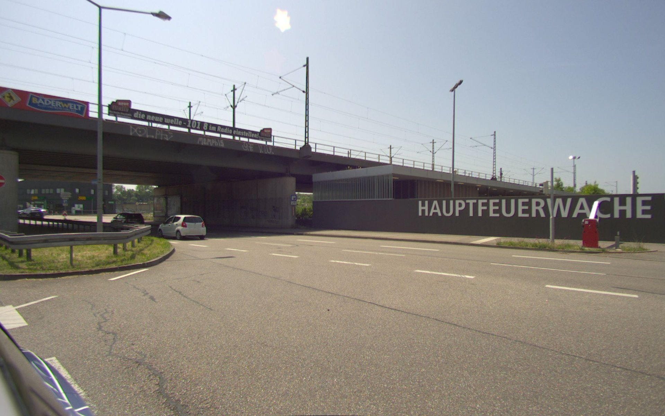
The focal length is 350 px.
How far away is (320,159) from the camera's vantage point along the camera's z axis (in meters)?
33.7

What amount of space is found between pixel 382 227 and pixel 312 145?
11.3 metres

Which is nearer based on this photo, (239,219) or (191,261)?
(191,261)

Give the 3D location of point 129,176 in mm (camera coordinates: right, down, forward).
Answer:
(-19773, -2888, 34524)

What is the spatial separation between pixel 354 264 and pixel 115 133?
19.1 metres

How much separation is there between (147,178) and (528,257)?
117 feet

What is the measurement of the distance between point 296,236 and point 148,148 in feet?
40.9

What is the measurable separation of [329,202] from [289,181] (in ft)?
17.0

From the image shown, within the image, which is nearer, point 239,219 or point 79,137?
point 79,137

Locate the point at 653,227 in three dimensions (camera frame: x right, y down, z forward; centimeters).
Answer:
(1566, 98, 1659)

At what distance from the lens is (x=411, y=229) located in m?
24.8

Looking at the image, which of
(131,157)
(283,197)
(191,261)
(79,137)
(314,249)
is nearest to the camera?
(191,261)

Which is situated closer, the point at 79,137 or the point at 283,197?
the point at 79,137

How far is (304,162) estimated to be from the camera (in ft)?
114

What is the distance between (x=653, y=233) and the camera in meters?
16.5

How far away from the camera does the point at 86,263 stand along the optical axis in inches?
346

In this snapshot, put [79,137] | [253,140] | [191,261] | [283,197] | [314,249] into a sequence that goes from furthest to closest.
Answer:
[283,197] > [253,140] > [79,137] > [314,249] > [191,261]

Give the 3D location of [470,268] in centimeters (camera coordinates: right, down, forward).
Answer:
(410, 172, 988)

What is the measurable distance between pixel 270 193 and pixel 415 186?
13.7 metres

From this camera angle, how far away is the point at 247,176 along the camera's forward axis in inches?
1378

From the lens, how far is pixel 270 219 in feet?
110

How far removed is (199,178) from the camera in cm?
3721

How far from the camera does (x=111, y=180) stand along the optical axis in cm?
3809
